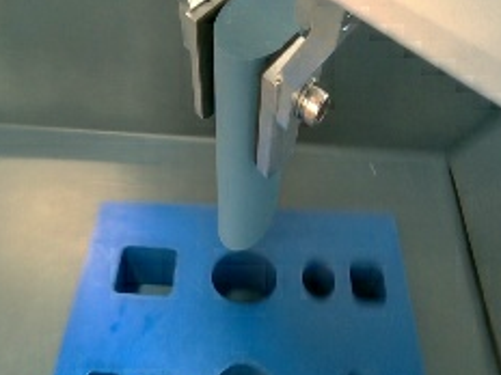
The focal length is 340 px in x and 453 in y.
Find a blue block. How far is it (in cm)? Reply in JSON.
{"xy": [327, 337], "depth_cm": 21.4}
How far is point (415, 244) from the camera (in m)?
0.295
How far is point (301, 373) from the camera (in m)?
0.205
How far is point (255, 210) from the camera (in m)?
0.171
